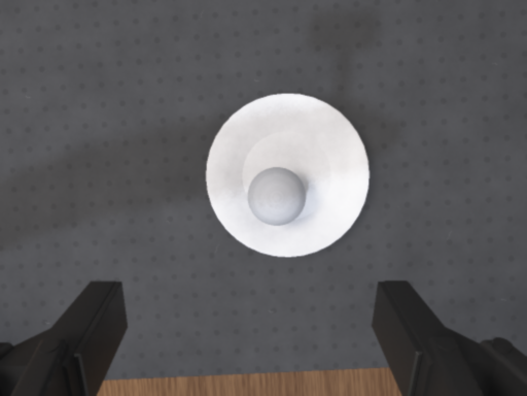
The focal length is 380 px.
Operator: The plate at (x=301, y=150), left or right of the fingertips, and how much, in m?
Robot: 0.060 right
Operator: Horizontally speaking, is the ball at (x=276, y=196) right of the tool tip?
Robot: yep
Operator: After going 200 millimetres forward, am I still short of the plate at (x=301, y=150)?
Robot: yep
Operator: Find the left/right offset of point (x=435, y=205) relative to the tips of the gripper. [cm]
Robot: 22.5 right
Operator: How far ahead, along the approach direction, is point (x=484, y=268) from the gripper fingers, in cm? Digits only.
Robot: 29.1
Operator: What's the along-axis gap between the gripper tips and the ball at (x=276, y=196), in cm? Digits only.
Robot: 26.5
